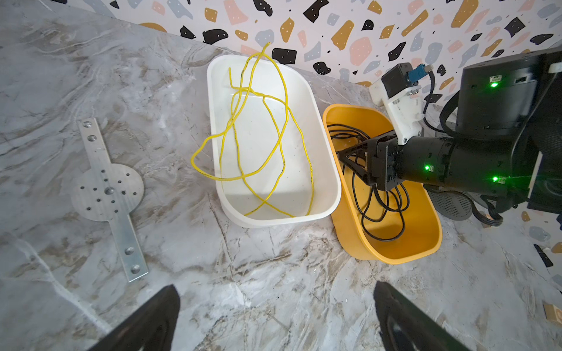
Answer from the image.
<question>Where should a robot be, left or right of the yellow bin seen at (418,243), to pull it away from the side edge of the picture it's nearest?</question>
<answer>Left</answer>
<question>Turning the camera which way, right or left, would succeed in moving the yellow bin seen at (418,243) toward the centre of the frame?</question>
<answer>Right</answer>
